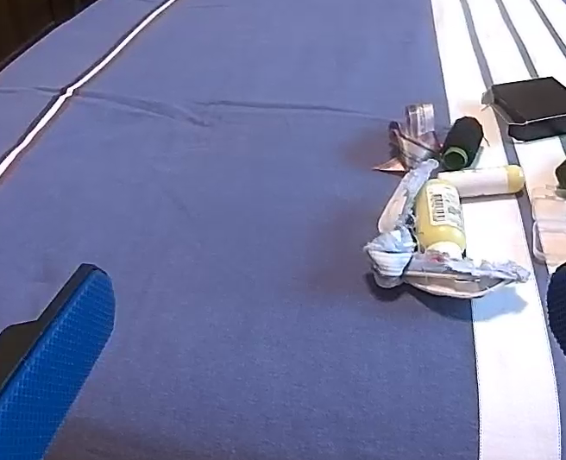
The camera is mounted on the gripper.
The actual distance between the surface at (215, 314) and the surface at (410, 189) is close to 14.8cm.
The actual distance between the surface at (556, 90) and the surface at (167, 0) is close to 56.7cm.
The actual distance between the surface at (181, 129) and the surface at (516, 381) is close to 34.5cm.
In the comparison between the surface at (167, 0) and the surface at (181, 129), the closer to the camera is the surface at (181, 129).
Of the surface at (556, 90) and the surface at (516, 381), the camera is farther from the surface at (556, 90).
